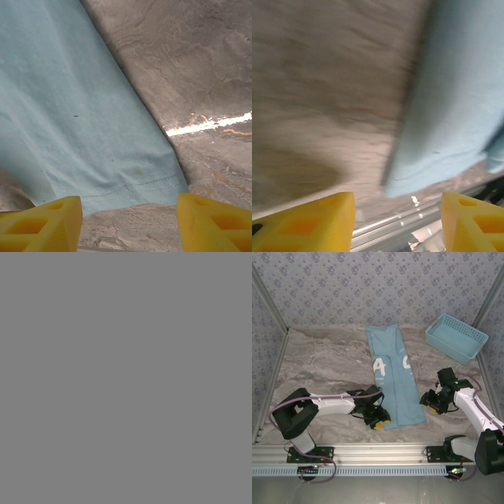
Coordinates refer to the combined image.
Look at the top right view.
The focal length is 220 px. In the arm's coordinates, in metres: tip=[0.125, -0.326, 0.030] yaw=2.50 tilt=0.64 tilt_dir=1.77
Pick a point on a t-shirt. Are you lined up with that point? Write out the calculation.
T-shirt: at (480, 82)
Spot straight below the gripper: (377, 168)
Gap right in the picture ≈ 0.043 m
Gap up in the picture ≈ 0.039 m
Picture right, in the arm's axes = (cos(yaw), sin(yaw)) = (cos(2.50), sin(2.50)) = (-0.801, 0.598)
Picture up, in the arm's axes = (-sin(yaw), cos(yaw)) = (-0.598, -0.801)
Move = gap right · picture right + gap up · picture up = 0.043 · (-0.801, 0.598) + 0.039 · (-0.598, -0.801) = (-0.058, -0.006) m
New position = tip + move = (0.125, -0.326) + (-0.058, -0.006) = (0.067, -0.332) m
Distance to move = √((-0.058)² + (-0.006)²) = 0.058 m
Lined up (within 0.02 m)? 0.058 ≥ 0.02, so no
